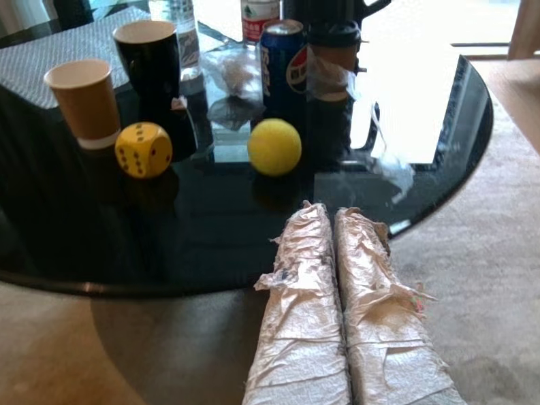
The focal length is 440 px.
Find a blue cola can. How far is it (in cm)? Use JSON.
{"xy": [283, 68], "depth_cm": 60.9}
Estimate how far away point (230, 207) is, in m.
0.51
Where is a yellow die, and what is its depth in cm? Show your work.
Pixel: (143, 150)
Edges: (135, 123), (153, 178)
Size in the image = sqrt((153 - 135)**2 + (178 - 123)**2) = 58 px
Physical size ~ 7.2 cm
Depth = focal length * physical size / size in the image = 440 * 7.2 / 58 = 54.6 cm
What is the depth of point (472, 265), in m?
1.02
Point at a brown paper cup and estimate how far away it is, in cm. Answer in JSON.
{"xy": [83, 103], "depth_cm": 55.1}
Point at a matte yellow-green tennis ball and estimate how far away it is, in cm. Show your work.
Pixel: (274, 147)
Edges: (274, 118), (274, 176)
Size in the image = 176 - 118 = 58 px
Physical size ~ 6.9 cm
Depth = focal length * physical size / size in the image = 440 * 6.9 / 58 = 52.3 cm
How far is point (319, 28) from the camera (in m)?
0.63
